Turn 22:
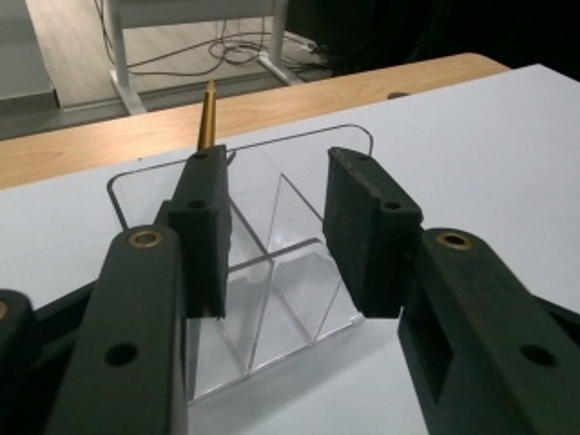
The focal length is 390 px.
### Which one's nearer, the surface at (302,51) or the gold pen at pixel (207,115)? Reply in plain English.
the gold pen at pixel (207,115)

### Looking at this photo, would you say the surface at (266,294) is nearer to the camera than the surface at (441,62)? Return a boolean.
true

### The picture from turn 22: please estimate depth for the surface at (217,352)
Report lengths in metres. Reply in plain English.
I'd say 0.174 m.

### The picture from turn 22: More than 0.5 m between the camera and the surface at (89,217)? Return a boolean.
false

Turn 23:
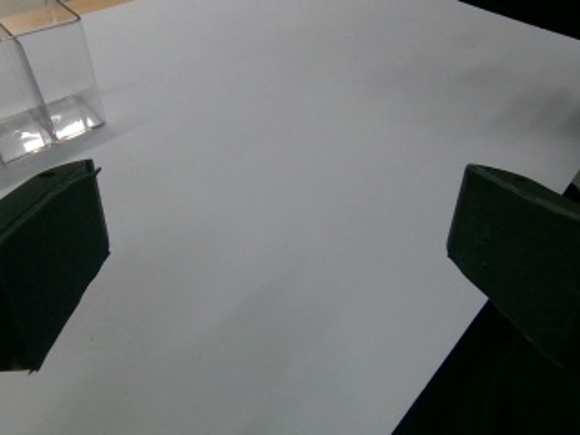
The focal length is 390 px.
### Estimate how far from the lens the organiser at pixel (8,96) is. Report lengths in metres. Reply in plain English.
It's 0.246 m away.

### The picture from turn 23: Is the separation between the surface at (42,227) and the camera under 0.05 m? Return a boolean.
false

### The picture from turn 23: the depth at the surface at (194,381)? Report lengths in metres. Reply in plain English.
That's 0.192 m.

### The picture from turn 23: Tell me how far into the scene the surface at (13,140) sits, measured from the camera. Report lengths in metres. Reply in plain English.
I'd estimate 0.266 m.

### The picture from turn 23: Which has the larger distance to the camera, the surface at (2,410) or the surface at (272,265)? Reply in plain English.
The surface at (272,265) is the more distant one.

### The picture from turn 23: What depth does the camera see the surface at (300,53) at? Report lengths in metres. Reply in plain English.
The surface at (300,53) sits about 0.433 m away.

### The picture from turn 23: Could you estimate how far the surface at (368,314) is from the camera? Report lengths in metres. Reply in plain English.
The camera is 0.233 m from the surface at (368,314).

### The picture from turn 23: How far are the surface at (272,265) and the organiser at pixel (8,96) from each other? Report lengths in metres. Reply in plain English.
That's roughly 0.209 m.

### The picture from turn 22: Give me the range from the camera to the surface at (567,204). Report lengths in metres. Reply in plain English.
I'd say 0.367 m.

